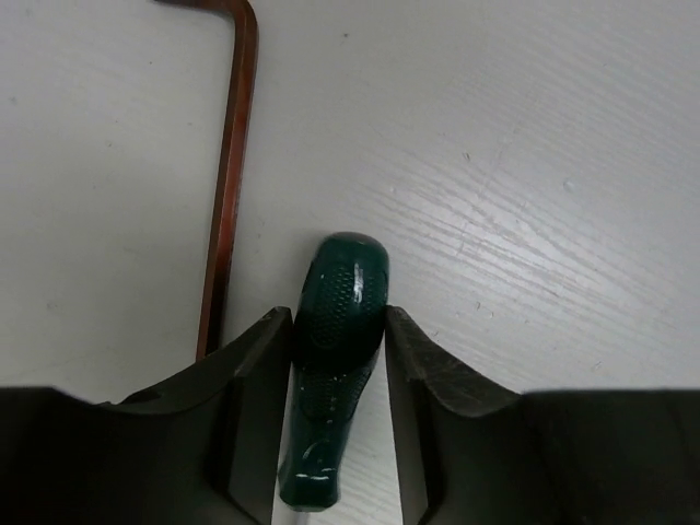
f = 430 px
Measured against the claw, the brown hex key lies left.
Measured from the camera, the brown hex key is 15 cm away.
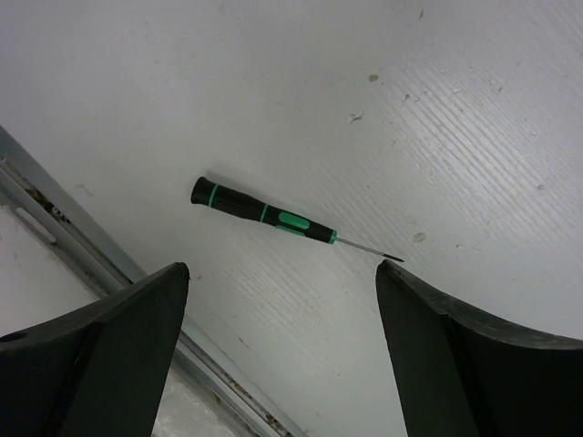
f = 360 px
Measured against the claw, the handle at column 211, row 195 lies left.
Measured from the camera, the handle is 23 cm away.
